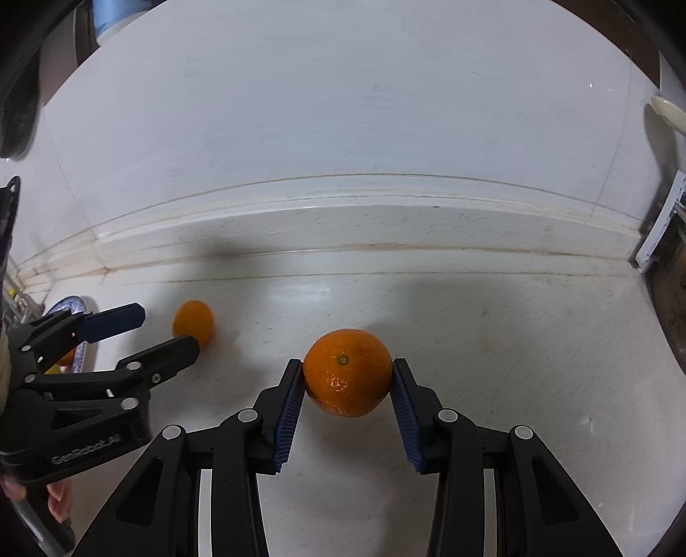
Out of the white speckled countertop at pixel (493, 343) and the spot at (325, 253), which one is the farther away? The spot at (325, 253) is deeper.
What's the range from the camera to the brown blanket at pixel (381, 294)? This image doesn't seem to have a brown blanket in it.
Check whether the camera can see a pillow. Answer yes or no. No.
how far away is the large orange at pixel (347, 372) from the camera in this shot About 10.1 centimetres from the camera.
